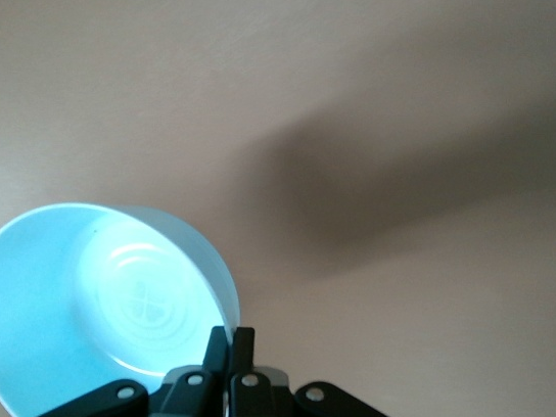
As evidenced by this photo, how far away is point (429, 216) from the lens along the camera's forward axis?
0.937 ft

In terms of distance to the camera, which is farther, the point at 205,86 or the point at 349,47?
the point at 205,86

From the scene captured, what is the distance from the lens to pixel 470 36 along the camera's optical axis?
233mm

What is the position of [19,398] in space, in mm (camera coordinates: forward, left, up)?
(179, 121, -89)

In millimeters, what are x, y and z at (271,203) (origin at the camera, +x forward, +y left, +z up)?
(315, 6, 4)

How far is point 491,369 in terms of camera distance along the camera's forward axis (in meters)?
0.327

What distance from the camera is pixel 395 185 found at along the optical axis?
0.283m

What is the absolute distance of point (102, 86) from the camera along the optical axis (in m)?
0.309

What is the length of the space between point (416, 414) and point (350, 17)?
342mm

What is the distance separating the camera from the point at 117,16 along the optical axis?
28.2 cm

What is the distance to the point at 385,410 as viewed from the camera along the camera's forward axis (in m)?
0.375

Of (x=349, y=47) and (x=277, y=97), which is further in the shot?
(x=277, y=97)

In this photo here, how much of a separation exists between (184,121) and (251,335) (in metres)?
0.200

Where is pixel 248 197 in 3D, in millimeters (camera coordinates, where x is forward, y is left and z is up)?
(318, 24, 9)

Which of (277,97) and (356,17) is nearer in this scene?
(356,17)

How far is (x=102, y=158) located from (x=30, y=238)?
171 millimetres

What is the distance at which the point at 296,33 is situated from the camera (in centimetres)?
25.6

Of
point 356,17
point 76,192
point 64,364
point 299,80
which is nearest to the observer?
point 64,364

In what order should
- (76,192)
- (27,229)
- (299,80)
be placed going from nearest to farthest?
(27,229)
(299,80)
(76,192)

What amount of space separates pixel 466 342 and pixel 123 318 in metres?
0.264

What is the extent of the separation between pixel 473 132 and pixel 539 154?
0.041m

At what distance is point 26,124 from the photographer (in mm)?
344

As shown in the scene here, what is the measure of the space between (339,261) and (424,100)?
0.136 meters
